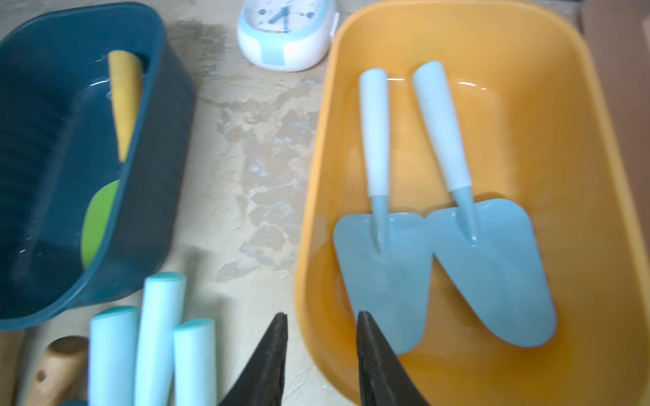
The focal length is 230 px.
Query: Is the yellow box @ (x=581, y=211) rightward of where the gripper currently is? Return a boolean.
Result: True
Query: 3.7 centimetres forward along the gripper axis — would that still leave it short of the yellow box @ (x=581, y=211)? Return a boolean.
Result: True
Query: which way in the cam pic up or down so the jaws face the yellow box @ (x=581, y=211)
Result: up
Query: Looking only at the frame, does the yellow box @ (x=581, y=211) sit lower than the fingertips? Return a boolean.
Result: False
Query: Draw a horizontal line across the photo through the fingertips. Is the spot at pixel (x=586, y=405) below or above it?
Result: Below
